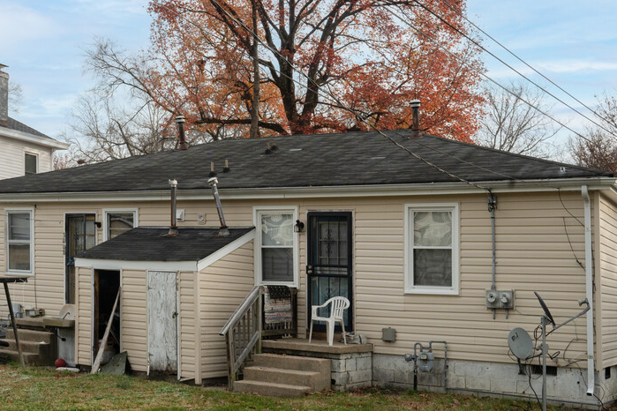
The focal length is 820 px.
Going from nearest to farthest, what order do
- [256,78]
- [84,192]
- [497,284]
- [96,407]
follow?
1. [96,407]
2. [497,284]
3. [84,192]
4. [256,78]

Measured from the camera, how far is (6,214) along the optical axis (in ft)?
58.1

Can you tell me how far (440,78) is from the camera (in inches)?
1093

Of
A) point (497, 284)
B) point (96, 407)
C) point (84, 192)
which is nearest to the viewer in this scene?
point (96, 407)

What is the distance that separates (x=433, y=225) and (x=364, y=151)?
2.98 meters

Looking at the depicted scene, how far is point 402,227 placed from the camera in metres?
13.9

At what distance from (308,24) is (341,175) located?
16501mm

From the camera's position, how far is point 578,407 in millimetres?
12567

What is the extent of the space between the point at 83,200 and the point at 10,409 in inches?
290

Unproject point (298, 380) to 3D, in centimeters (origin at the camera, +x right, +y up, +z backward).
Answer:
(-15, -262, -1251)

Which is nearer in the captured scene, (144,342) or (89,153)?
(144,342)

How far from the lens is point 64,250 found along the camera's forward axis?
666 inches

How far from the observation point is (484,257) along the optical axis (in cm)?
1331

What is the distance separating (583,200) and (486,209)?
1.49m

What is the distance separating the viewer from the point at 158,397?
11.4m

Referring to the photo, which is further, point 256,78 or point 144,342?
point 256,78

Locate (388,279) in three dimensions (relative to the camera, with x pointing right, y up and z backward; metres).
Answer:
(1.35, -1.24, -14.02)

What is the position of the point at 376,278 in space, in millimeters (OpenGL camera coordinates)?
(1151, -1232, -14127)

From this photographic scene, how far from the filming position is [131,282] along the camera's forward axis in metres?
14.1

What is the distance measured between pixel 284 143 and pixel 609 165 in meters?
19.1

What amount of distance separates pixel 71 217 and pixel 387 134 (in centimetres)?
687

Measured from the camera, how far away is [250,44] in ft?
96.2

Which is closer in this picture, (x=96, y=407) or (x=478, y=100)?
(x=96, y=407)
